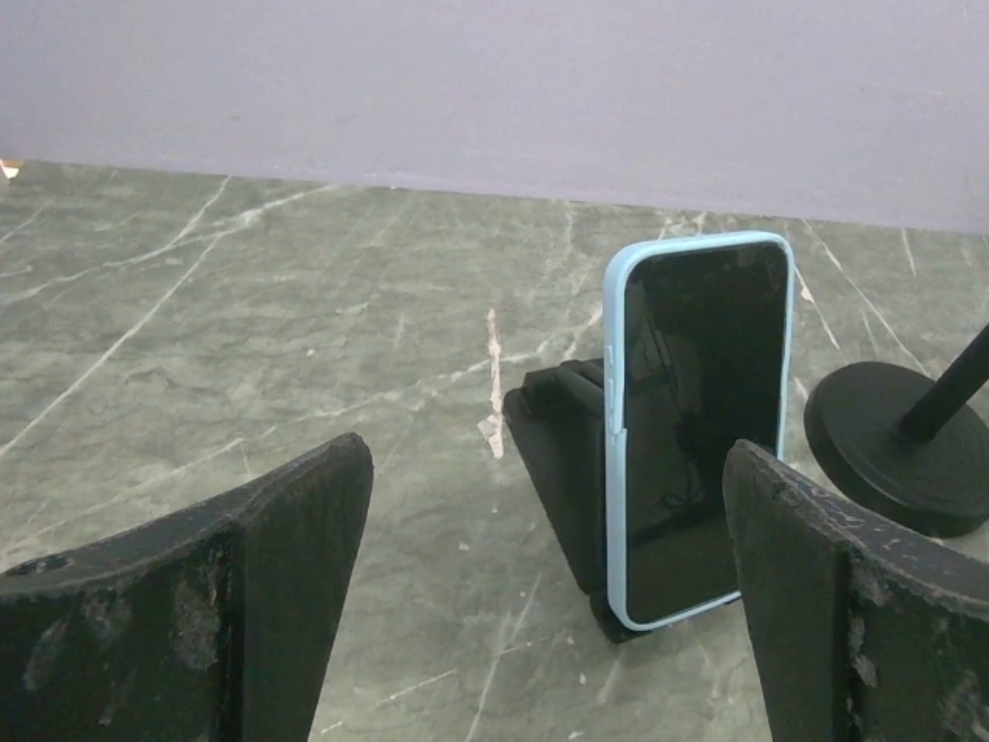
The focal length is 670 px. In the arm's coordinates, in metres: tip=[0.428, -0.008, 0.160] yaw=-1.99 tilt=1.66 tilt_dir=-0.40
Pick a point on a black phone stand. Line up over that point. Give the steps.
Black phone stand: pixel (553, 405)
Going straight down, the gripper lands at: (493, 689)
Offset right in the picture ≈ 0.017 m
Offset up in the picture ≈ 0.134 m
Picture right, in the arm's axes = (cos(yaw), sin(yaw)) = (cos(-1.99), sin(-1.99)) = (-0.407, -0.913)
Picture up, in the arm's axes = (-sin(yaw), cos(yaw)) = (0.913, -0.407)
Move = offset right × picture right + offset up × picture up = 0.017 × (-0.407, -0.913) + 0.134 × (0.913, -0.407) = (0.115, -0.070) m
Target = tip + move = (0.428, -0.008) + (0.115, -0.070) = (0.543, -0.078) m
Distance to move = √(0.115² + (-0.070)²) = 0.135 m
Lined up to begin with (within 0.02 m)? 0.135 ≥ 0.02, so no
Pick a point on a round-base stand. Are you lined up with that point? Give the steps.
Round-base stand: pixel (932, 483)
Going straight down, the gripper lands at: (493, 689)
Offset right in the picture ≈ 0.219 m
Offset up in the picture ≈ 0.113 m
Picture right, in the arm's axes = (cos(yaw), sin(yaw)) = (cos(-1.99), sin(-1.99)) = (-0.407, -0.913)
Picture up, in the arm's axes = (-sin(yaw), cos(yaw)) = (0.913, -0.407)
Move = offset right × picture right + offset up × picture up = 0.219 × (-0.407, -0.913) + 0.113 × (0.913, -0.407) = (0.014, -0.246) m
Target = tip + move = (0.428, -0.008) + (0.014, -0.246) = (0.442, -0.254) m
Distance to move = √(0.014² + (-0.246)²) = 0.246 m
Lined up (within 0.02 m)? 0.246 ≥ 0.02, so no
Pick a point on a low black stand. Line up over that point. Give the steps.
Low black stand: pixel (904, 444)
Going straight down, the gripper lands at: (493, 689)
Offset right in the picture ≈ 0.210 m
Offset up in the picture ≈ 0.135 m
Picture right, in the arm's axes = (cos(yaw), sin(yaw)) = (cos(-1.99), sin(-1.99)) = (-0.407, -0.913)
Picture up, in the arm's axes = (-sin(yaw), cos(yaw)) = (0.913, -0.407)
Move = offset right × picture right + offset up × picture up = 0.210 × (-0.407, -0.913) + 0.135 × (0.913, -0.407) = (0.038, -0.247) m
Target = tip + move = (0.428, -0.008) + (0.038, -0.247) = (0.466, -0.255) m
Distance to move = √(0.038² + (-0.247)²) = 0.250 m
Lined up to begin with (within 0.02 m)? 0.250 ≥ 0.02, so no
